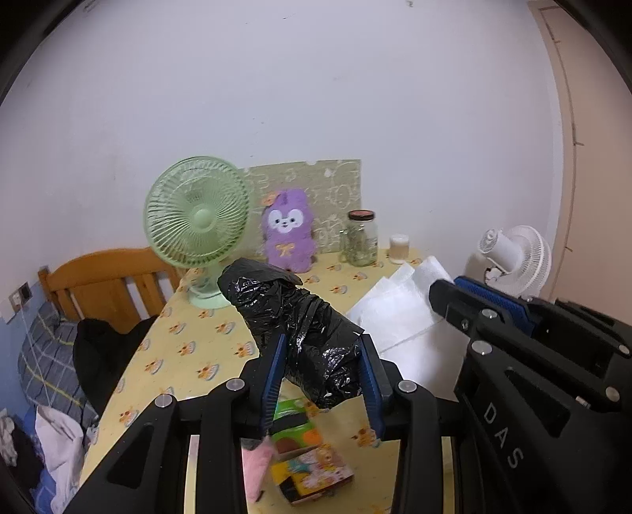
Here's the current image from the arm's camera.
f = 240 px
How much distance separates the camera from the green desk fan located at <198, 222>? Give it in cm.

Somewhere near 38 cm.

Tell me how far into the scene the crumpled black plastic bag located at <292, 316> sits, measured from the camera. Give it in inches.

I'd say 5 in.

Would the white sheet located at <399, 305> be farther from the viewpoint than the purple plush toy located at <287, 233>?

nope

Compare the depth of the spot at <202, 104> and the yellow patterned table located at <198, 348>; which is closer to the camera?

The yellow patterned table located at <198, 348> is in front.

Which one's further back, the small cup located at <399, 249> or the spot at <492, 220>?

The spot at <492, 220>, by depth.

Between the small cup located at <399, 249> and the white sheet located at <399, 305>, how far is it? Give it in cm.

About 54 cm apart.

